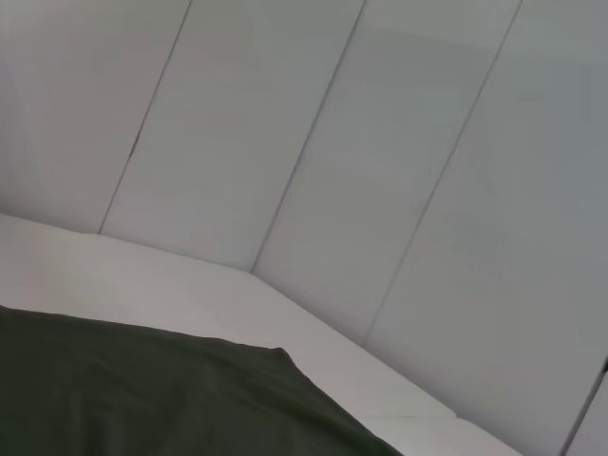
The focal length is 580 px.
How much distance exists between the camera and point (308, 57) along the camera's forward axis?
1246 mm

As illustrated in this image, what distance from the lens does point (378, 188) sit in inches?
46.64

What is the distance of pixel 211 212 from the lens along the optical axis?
3.973 ft

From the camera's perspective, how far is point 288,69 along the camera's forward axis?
1.22 m

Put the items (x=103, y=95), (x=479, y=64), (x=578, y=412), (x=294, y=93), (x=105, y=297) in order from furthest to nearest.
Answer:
(x=294, y=93), (x=479, y=64), (x=103, y=95), (x=578, y=412), (x=105, y=297)

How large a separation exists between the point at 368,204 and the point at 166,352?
65.9 centimetres

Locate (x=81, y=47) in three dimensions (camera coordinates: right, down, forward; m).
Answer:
(-0.345, -0.294, 0.932)

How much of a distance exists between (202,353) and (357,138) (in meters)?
0.70

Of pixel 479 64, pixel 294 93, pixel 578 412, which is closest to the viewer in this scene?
pixel 578 412

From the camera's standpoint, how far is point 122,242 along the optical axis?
1076mm

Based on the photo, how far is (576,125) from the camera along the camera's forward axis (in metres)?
0.96

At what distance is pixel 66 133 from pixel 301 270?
1.808 ft

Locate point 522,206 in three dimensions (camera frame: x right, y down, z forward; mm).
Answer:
(381, -44, 992)

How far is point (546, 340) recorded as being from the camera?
0.92 m

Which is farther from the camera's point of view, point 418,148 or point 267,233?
point 267,233

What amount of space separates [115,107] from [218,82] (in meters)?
0.21

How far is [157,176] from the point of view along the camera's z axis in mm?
1097

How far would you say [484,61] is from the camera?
3.589 feet

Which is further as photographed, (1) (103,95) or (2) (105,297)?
(1) (103,95)

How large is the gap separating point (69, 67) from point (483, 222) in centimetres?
74.0

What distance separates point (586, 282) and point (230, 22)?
2.516ft

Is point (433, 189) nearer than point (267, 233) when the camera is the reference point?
Yes

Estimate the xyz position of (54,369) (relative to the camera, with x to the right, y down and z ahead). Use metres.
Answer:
(-0.206, 0.116, 0.494)
